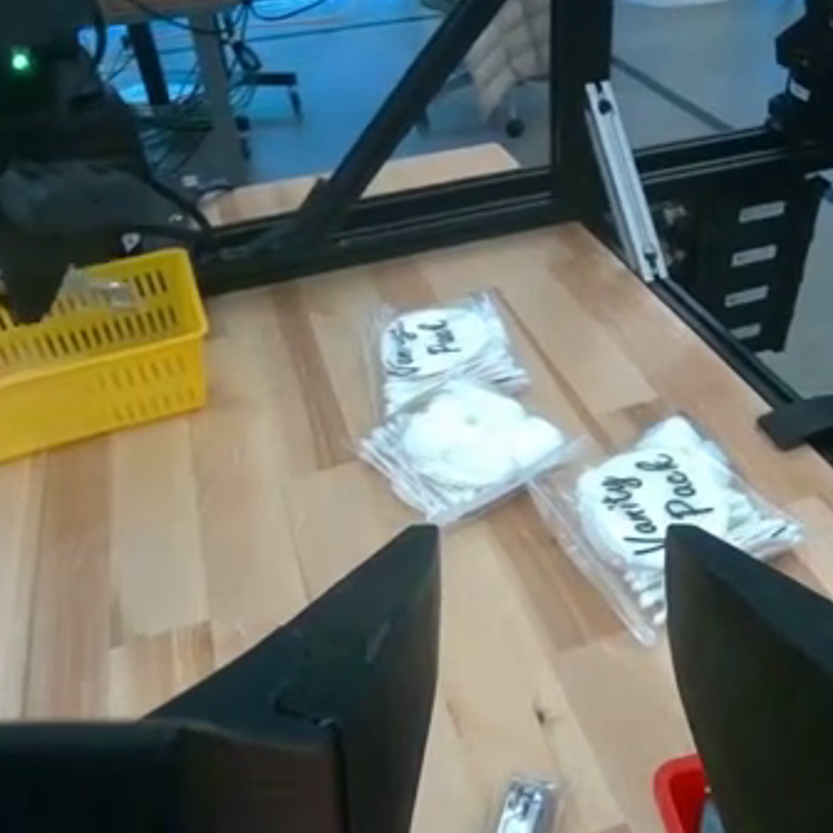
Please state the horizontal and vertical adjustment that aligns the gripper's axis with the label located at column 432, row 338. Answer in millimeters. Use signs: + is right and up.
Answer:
-46, -63
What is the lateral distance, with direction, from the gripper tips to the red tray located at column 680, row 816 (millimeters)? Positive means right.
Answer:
45
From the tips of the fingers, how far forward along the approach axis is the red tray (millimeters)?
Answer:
84
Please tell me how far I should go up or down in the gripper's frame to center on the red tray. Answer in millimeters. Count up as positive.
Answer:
-134
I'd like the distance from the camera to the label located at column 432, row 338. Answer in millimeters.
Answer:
481
